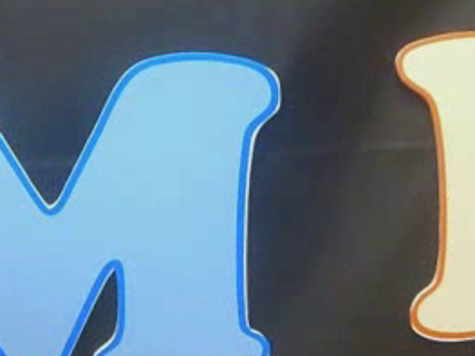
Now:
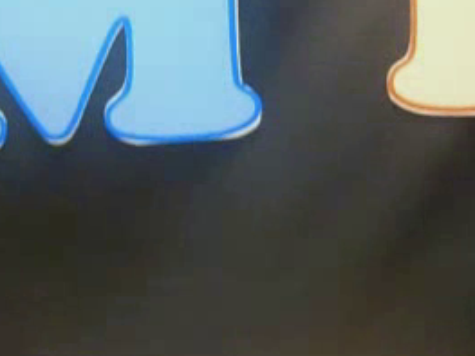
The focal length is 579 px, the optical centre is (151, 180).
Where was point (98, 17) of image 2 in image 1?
[86, 260]
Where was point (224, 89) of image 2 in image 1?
[229, 334]
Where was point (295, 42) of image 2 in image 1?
[310, 272]
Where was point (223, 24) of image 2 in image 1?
[229, 266]
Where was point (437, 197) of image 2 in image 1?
out of view
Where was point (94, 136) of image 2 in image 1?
out of view
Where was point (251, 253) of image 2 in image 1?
out of view
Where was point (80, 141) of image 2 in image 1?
out of view
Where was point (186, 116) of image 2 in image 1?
out of view
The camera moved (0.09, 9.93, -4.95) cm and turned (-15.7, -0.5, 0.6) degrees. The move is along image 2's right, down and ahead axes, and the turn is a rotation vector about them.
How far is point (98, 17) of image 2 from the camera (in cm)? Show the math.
In image 1: (86, 260)
Lens distortion: too large to triangulate
Depth by eye ≈ 45.5 cm
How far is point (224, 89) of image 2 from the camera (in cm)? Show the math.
In image 1: (229, 334)
Lens distortion: too large to triangulate
Depth by eye ≈ 48.7 cm
